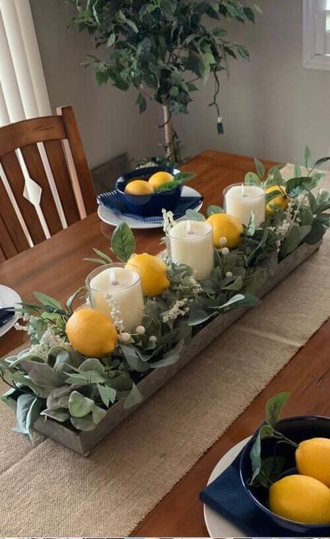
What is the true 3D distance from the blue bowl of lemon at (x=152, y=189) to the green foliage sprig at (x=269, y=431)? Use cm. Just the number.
78.8

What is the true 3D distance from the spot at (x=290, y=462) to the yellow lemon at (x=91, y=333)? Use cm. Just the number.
33.5

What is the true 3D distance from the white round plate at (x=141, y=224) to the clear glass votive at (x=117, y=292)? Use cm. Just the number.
52.5

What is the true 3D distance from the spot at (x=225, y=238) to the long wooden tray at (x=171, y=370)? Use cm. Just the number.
26.0

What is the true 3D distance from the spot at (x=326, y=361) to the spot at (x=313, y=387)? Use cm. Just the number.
7.0

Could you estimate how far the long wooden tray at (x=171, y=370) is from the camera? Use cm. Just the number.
143.5

